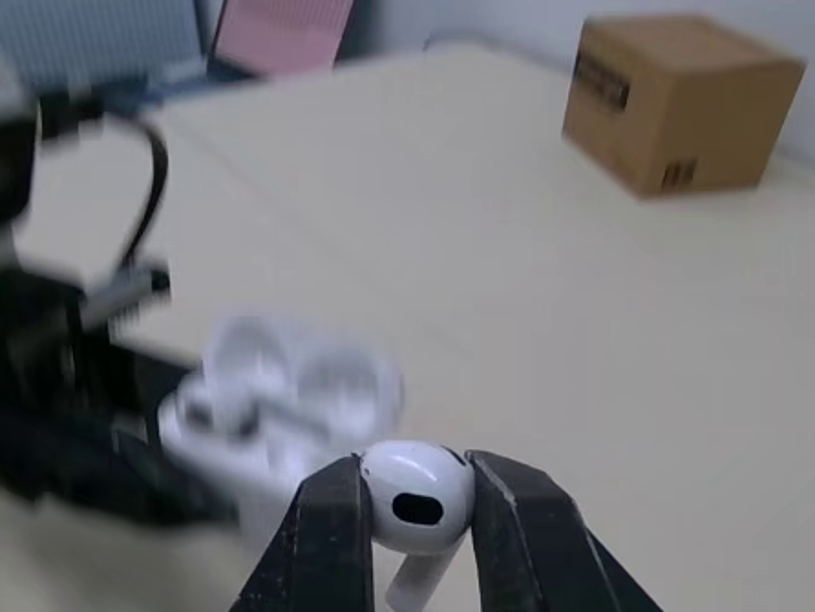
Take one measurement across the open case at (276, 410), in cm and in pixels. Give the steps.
Real size ≈ 4.5 cm
Opposite edges: (209, 483), (344, 338)
Size in pixels = √((344 − 209)² + (483 − 338)²) = 198 px
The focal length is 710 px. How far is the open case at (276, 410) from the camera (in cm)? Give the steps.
Distance from the camera = focal length × real size / size in pixels = 710 × 4.5 / 198 = 16.1 cm
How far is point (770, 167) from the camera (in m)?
0.557
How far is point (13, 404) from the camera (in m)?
0.194
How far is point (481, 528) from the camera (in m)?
0.092
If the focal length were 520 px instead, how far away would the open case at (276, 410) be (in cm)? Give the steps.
Distance from the camera = focal length × real size / size in pixels = 520 × 4.5 / 198 = 11.8 cm
